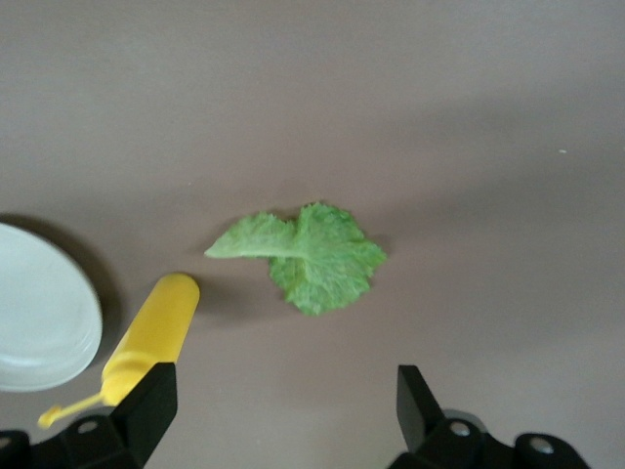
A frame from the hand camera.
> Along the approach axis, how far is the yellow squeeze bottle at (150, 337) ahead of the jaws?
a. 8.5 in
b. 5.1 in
b
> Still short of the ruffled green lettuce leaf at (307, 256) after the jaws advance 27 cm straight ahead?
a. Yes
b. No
b
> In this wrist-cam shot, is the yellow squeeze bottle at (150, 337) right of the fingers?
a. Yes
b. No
b
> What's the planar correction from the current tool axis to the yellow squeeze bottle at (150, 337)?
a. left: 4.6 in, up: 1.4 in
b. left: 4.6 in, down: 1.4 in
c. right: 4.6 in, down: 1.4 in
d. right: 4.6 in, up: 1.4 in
b
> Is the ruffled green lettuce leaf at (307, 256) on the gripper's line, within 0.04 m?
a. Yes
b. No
a
